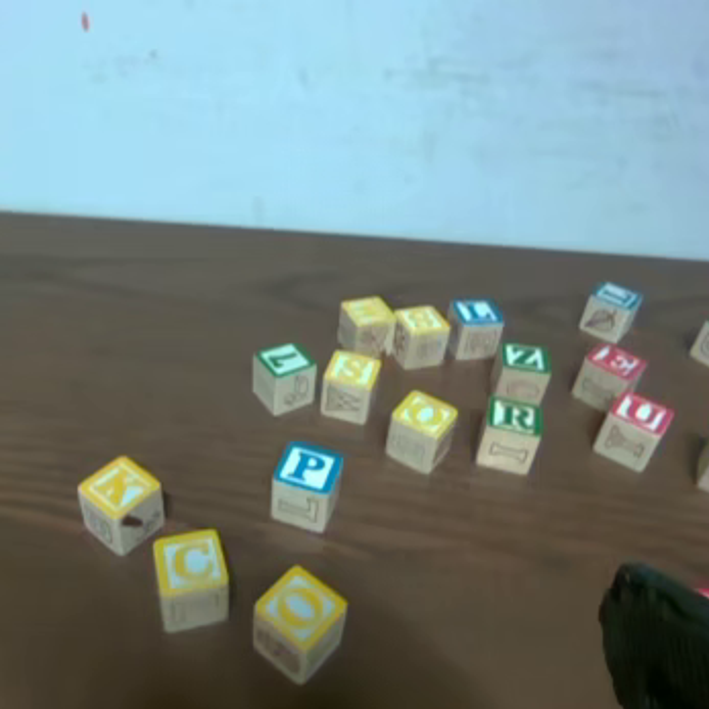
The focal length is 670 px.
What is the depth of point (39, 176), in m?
0.604
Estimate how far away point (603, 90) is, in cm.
52.2
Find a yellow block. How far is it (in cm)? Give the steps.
Pixel: (121, 483)
Edge pixels: (96, 503), (142, 469)
Size in pixels = √((142 - 96)² + (503 - 469)²) = 57 px
Actual size ≈ 2.8 cm
Depth = focal length × actual size / size in pixels = 670 × 2.8 / 57 = 32.9 cm
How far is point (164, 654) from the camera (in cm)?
29.1
